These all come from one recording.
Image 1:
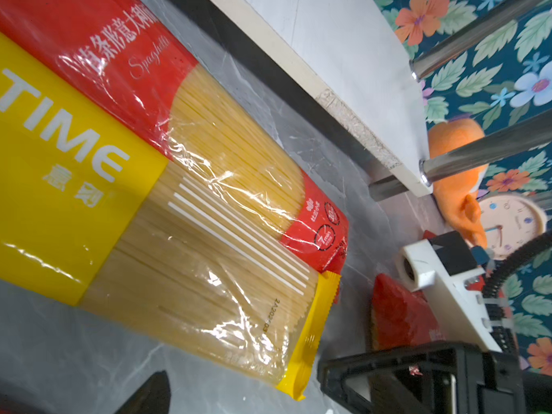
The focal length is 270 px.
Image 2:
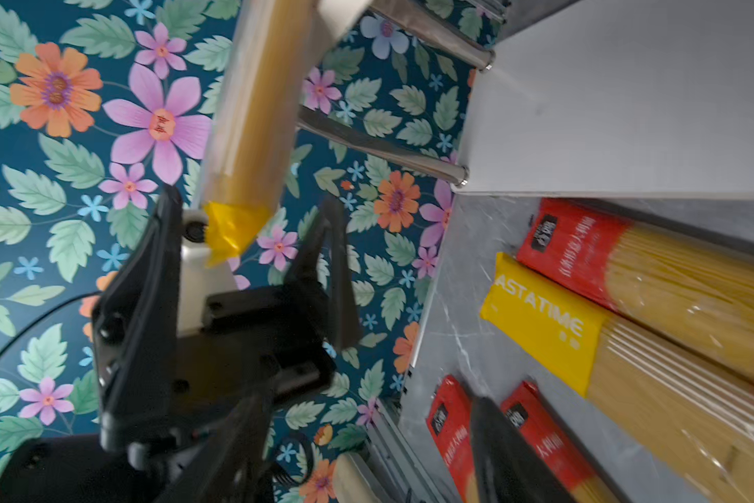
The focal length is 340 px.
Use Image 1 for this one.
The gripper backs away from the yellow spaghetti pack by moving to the right.
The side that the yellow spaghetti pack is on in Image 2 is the right.
